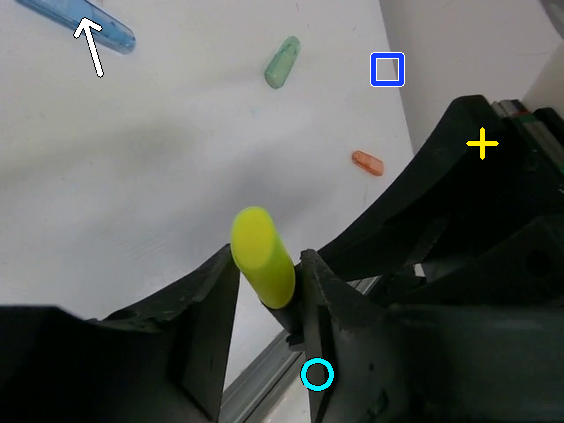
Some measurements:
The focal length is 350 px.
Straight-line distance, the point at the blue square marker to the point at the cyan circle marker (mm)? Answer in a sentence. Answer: A straight line from the point at the blue square marker to the point at the cyan circle marker would be 684 mm long.
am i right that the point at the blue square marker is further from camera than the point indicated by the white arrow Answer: Yes
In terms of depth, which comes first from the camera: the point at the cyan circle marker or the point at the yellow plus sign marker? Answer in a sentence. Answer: Between the point at the cyan circle marker and the point at the yellow plus sign marker, the one more in the foreground is the point at the cyan circle marker.
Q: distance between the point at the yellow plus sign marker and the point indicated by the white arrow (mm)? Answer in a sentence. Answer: The segment joining the point at the yellow plus sign marker and the point indicated by the white arrow has a length of 292 mm.
